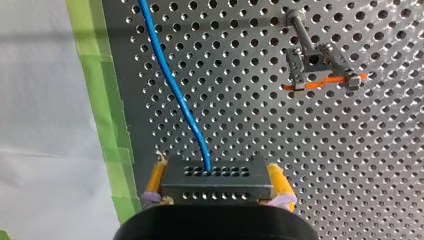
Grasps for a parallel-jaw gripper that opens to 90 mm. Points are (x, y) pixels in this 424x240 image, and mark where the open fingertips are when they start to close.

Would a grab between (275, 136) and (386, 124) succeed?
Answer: No

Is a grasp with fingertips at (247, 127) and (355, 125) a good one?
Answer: No

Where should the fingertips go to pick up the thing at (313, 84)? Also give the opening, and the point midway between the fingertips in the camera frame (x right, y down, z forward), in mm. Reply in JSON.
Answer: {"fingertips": [[319, 89], [320, 38]], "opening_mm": 31, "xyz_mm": [64, -38, 181]}

